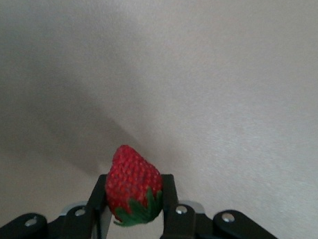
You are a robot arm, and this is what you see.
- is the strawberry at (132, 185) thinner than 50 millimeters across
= Yes
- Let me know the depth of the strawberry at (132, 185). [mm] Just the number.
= 131
